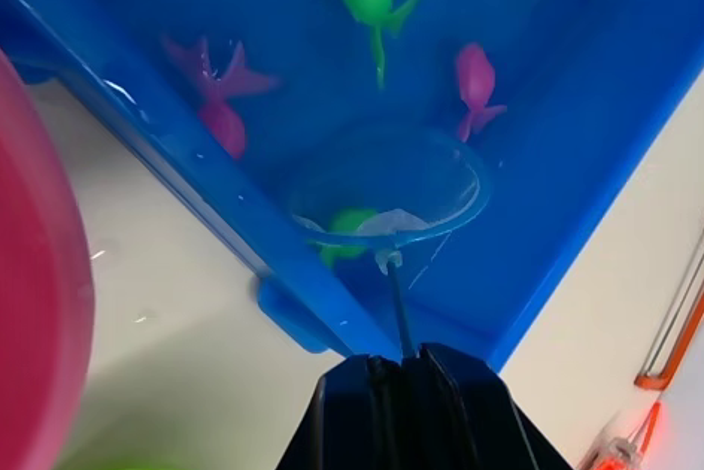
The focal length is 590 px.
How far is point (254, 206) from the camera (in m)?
0.12
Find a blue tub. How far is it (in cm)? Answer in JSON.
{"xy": [600, 42], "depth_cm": 24.3}
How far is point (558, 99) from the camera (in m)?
0.24
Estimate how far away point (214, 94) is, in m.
0.17
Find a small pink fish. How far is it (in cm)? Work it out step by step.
Position in the image: (475, 70)
Edges: (479, 46), (482, 127)
Apparent span = sqrt((482 - 479)**2 + (127 - 46)**2) = 81 px
Real span ~ 3.2 cm
Depth = focal length * real span / apparent span = 590 * 3.2 / 81 = 23.3 cm
